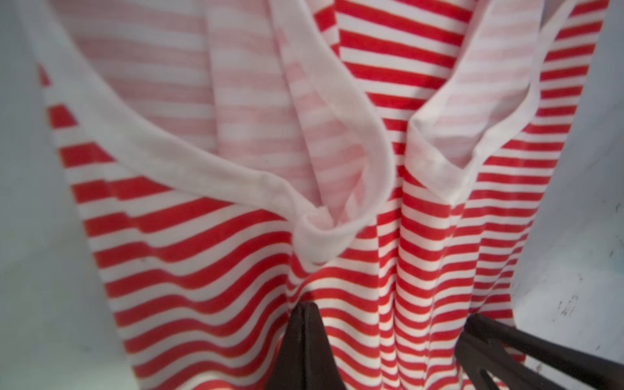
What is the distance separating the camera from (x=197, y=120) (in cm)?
6.6

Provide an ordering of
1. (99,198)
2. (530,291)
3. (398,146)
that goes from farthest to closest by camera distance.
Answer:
1. (530,291)
2. (398,146)
3. (99,198)

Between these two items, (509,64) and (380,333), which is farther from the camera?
(380,333)

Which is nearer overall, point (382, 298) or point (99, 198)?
point (99, 198)

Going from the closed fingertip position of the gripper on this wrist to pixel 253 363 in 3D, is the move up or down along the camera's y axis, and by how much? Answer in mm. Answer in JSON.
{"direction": "down", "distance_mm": 18}

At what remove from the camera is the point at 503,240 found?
0.130m

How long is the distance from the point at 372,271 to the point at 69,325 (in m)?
0.106

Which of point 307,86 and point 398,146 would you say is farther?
point 398,146

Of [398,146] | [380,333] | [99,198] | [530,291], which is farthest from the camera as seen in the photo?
[530,291]

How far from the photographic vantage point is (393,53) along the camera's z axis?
81 mm

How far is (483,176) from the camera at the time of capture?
0.377ft

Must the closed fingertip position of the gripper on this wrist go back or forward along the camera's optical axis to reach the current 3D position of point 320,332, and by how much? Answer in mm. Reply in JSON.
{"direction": "back", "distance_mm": 18}

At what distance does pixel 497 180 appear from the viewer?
0.389ft

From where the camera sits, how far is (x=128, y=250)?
0.069 metres

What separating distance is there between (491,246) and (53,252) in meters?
0.198

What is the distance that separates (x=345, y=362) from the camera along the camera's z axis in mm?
110

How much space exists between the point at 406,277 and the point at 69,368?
133mm

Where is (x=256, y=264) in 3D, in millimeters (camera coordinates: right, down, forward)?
(-20, 26, 86)

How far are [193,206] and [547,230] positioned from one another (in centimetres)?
24.6

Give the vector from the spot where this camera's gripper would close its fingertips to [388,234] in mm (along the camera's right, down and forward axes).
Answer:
(39, -32, 10)

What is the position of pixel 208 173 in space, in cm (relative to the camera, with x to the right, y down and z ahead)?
(-3.1, -0.5, 6.8)

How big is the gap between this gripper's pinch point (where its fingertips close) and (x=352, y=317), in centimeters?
2.3

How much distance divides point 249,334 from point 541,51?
0.580 ft

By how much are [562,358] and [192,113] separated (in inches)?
7.85

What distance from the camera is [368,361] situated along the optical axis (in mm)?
106

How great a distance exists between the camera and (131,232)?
0.224 ft

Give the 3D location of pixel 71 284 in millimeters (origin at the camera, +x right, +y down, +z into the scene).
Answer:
(-73, 27, 68)
